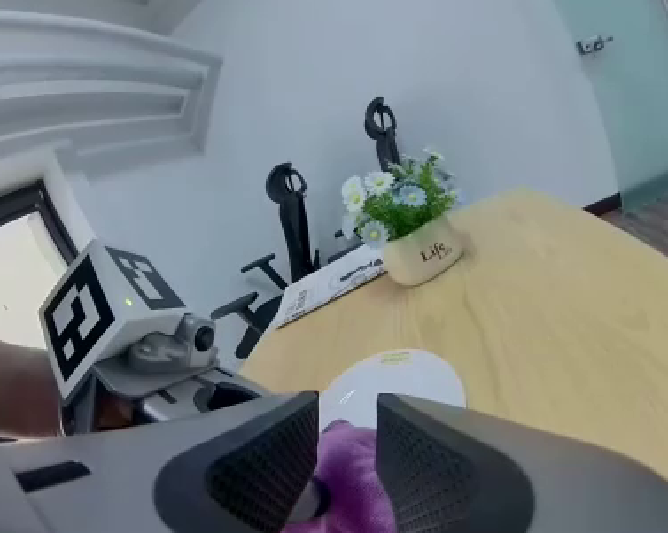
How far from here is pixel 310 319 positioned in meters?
0.488

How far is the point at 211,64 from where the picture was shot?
1470 mm

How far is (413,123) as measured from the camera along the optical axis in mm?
1348

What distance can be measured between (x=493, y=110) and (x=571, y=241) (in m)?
1.359

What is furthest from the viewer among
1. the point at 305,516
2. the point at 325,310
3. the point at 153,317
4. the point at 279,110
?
the point at 279,110

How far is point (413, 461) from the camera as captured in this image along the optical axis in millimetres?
77

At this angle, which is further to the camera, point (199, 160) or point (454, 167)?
point (199, 160)

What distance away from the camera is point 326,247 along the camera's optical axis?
180.7 cm

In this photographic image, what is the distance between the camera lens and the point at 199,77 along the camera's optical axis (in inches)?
59.86

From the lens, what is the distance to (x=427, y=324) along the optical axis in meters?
0.303

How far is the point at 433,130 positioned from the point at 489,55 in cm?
52.7

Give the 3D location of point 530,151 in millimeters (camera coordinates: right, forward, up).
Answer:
(1094, 1215, 654)

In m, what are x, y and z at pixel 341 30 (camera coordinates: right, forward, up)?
(0.021, 1.223, 1.327)

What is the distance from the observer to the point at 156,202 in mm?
1382

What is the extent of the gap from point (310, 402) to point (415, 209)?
0.980 ft

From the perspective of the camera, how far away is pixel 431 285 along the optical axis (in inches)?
14.60

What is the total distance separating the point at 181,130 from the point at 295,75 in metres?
0.947

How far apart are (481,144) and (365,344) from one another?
4.770 ft

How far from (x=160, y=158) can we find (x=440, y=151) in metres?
1.705

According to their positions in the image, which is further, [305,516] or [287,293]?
[287,293]

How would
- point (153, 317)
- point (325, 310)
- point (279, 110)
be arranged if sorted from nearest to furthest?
point (153, 317) < point (325, 310) < point (279, 110)

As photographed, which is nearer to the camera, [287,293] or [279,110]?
[287,293]

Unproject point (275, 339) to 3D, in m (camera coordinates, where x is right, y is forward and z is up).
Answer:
(-0.112, 0.496, -0.138)
